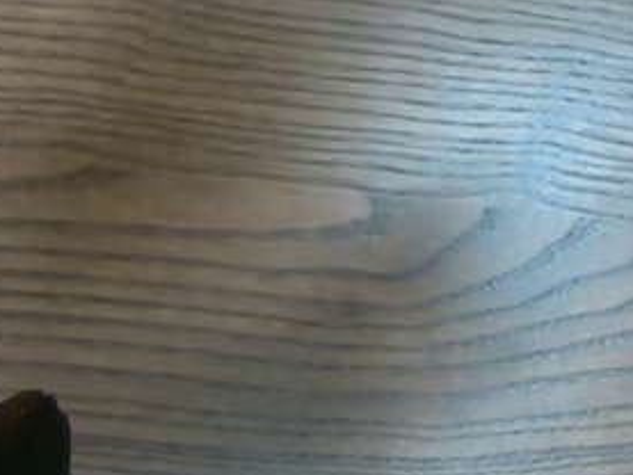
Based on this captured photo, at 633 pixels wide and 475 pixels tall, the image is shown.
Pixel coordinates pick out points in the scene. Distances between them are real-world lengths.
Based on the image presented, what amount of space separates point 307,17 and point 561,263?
4.34 inches

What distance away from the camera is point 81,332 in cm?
23.9

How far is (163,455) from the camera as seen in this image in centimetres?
24.2

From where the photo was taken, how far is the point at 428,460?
0.780ft

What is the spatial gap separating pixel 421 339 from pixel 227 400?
62 millimetres

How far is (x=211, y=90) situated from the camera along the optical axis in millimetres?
229

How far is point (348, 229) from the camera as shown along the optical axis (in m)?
0.231

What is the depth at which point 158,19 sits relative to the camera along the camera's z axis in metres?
0.227

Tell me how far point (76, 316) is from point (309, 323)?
70mm

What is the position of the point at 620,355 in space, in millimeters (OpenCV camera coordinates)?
(97, 38, 231)

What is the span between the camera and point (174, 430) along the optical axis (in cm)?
24.1

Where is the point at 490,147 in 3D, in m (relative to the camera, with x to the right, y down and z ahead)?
(0.054, -0.028, 0.226)

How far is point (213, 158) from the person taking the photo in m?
0.231

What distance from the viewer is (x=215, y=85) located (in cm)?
22.8

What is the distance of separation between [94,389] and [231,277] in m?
0.053

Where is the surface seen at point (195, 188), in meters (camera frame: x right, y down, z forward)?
(-0.036, -0.015, 0.232)

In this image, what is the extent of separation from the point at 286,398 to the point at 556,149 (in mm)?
114

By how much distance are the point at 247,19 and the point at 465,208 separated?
0.289ft
